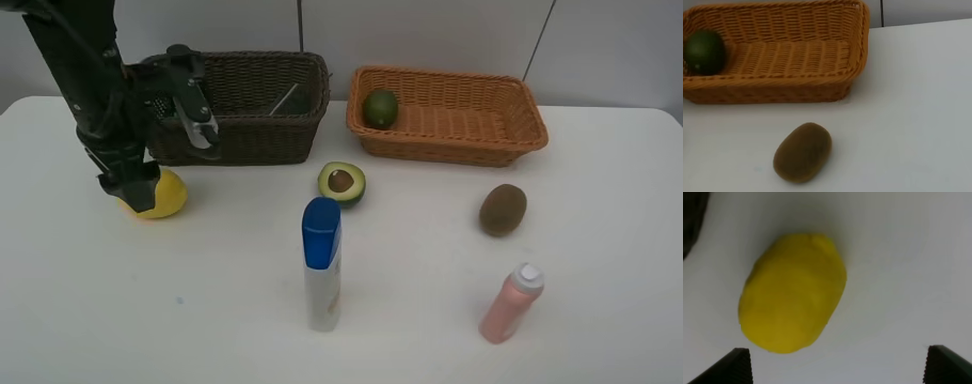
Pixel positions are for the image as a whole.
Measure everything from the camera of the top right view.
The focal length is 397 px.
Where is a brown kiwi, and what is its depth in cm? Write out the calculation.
Pixel: (802, 152)
Opposite edges: (780, 176), (826, 131)
Size in the image = √((826 − 780)² + (176 − 131)²) = 64 px
True size ≈ 7.8 cm
Distance from the camera = focal length × true size ÷ size in the image = 397 × 7.8 ÷ 64 = 48.4 cm
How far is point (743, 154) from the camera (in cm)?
50.5
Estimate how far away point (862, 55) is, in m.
0.53
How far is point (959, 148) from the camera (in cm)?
48.2
